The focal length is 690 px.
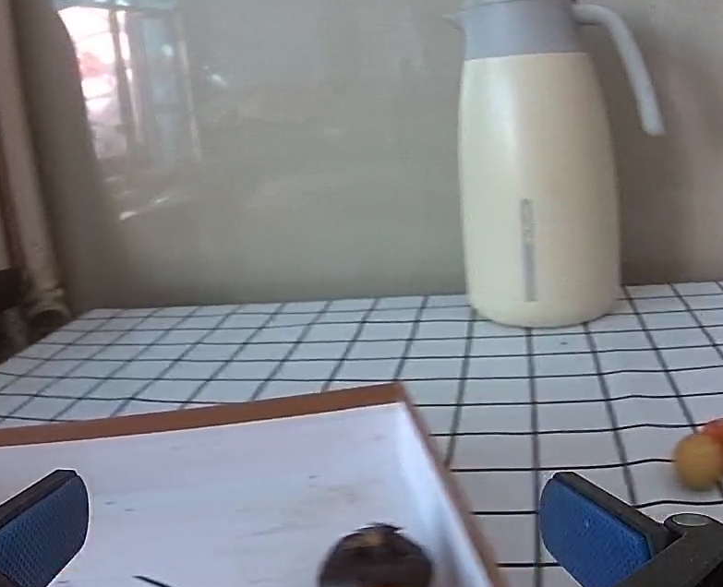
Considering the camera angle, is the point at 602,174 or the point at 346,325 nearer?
the point at 602,174

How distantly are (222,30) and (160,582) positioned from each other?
57.7 cm

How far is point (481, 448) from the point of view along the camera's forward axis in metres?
0.380

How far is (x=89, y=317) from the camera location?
73.0cm

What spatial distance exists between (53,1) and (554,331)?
0.664m

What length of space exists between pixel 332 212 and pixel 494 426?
0.363m

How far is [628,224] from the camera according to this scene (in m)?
0.647

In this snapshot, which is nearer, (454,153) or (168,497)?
(168,497)

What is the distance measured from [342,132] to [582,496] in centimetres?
60.4

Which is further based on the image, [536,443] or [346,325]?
[346,325]

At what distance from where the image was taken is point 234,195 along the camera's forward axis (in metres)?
0.728

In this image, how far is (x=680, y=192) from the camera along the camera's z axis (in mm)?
628

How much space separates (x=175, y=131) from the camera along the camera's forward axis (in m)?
0.724

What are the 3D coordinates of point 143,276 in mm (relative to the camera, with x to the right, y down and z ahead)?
(-253, -21, 778)

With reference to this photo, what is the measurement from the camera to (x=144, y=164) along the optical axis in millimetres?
742

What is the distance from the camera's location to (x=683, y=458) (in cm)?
30.4

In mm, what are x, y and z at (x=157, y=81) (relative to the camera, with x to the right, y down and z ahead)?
(-222, -235, 713)

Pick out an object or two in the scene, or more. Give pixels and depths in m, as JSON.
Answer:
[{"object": "dark round fruit", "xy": [377, 574], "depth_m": 0.244}]
